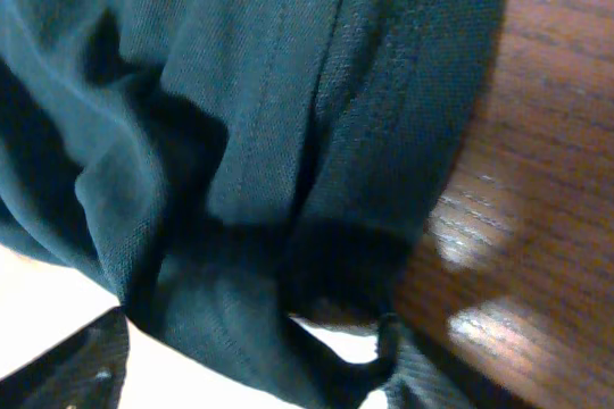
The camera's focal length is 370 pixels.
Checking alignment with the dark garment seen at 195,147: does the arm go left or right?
Going by the photo, left.
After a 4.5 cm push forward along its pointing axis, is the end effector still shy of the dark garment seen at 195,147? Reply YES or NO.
NO.
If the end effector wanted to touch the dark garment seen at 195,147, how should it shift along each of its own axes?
Shift 1.8 cm to the left, 4.1 cm up and 3.2 cm forward.
